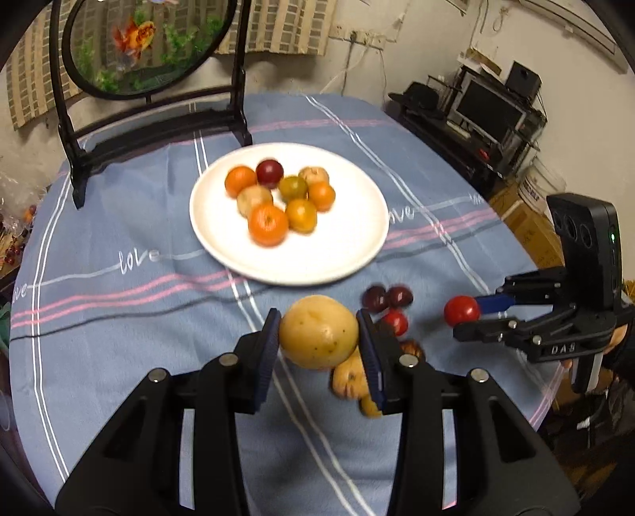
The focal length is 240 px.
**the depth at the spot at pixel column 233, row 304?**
I'd say 23 centimeters.

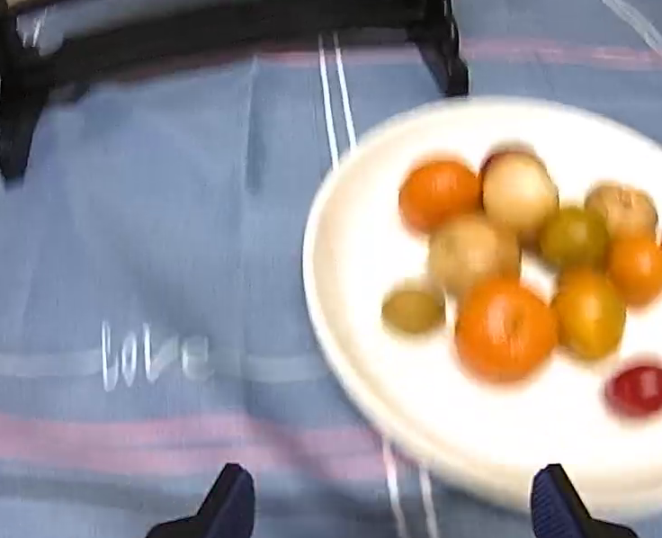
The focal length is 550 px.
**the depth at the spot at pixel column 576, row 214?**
I'd say 26 centimeters.

